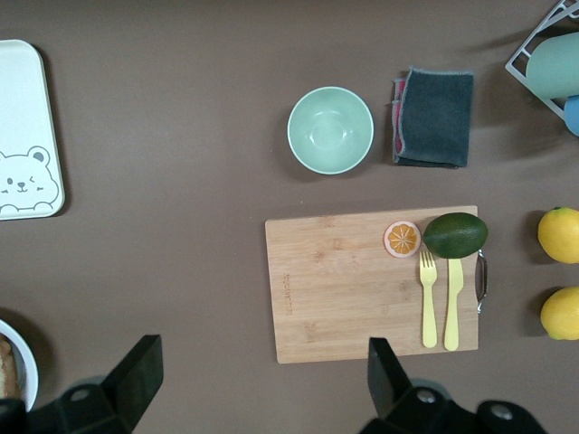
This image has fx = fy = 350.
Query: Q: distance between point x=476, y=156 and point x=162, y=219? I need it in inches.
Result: 19.9 inches
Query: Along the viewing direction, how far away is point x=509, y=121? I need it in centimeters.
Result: 53.5 centimeters
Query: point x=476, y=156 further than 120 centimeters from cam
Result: no
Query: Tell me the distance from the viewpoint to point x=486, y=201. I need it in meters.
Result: 0.550 meters
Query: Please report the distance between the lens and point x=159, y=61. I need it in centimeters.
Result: 53.3 centimeters
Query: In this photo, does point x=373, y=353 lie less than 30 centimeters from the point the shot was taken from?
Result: yes
